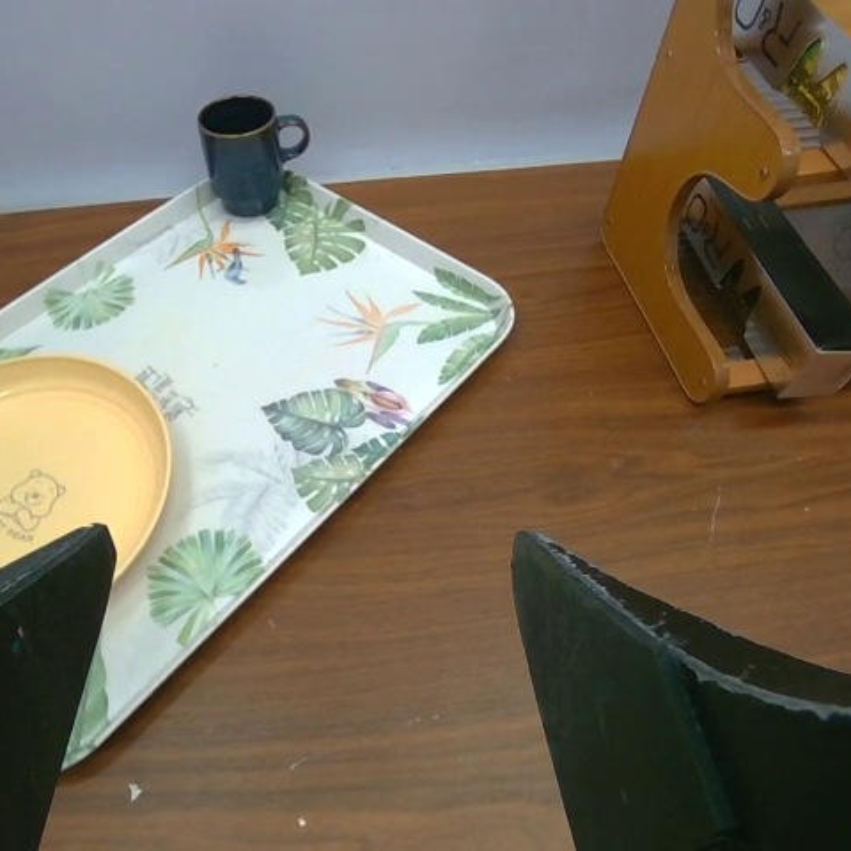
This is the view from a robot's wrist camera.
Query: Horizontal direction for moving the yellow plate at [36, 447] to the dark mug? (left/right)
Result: right
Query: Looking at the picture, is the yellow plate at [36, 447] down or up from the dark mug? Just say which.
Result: down
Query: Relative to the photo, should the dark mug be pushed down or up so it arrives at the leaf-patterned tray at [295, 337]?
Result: down
